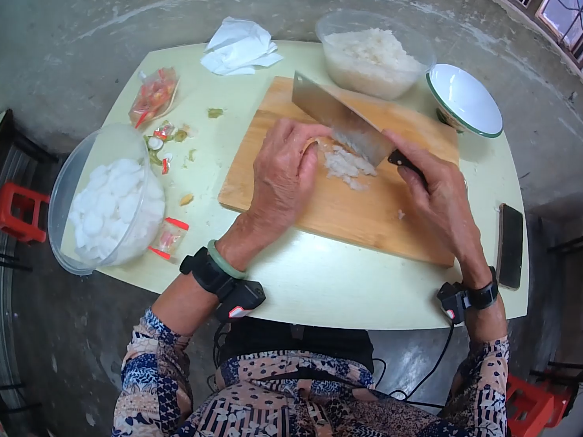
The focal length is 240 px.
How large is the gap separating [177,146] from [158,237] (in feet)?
0.554

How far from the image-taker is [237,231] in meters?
0.285

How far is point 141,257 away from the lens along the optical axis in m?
0.331

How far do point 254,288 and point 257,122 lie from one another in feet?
0.867

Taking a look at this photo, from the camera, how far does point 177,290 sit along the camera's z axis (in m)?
0.279

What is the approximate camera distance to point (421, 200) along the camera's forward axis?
25.5 centimetres

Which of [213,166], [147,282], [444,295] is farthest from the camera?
[213,166]

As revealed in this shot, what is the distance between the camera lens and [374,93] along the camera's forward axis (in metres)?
0.397

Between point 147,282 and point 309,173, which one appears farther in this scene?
point 147,282

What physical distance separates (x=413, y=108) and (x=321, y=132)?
28.4cm

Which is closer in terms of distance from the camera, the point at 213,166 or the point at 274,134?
the point at 274,134

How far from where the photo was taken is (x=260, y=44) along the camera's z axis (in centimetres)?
43.8

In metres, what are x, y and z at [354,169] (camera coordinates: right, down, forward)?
(0.094, -0.073, 0.346)

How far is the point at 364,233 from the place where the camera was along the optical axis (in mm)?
324

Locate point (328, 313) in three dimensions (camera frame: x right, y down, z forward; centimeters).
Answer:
(5.1, 13.1, 31.4)

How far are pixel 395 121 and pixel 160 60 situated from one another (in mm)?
566

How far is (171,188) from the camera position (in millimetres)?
364

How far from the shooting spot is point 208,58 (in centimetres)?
44.5

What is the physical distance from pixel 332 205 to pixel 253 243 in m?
0.126

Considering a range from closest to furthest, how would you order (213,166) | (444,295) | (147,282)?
1. (444,295)
2. (147,282)
3. (213,166)

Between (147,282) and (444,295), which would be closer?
(444,295)

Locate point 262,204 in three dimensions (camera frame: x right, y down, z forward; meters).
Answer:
(-0.033, -0.016, 0.278)

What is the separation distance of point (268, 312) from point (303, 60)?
489 mm
